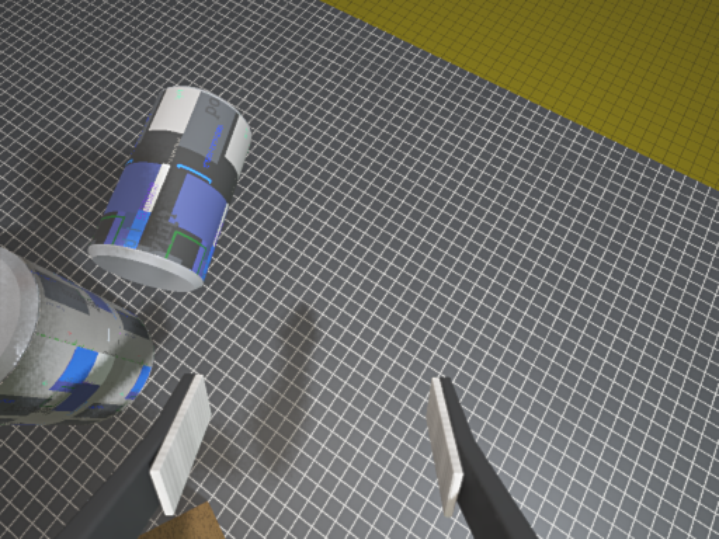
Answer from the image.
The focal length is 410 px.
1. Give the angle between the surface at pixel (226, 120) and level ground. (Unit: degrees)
about 51 degrees
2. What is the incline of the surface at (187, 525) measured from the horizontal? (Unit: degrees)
about 90 degrees
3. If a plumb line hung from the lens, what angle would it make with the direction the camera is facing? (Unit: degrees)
about 21 degrees
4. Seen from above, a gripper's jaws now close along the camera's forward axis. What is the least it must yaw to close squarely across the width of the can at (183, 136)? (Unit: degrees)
about 80 degrees
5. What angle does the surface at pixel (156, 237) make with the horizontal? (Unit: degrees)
about 28 degrees
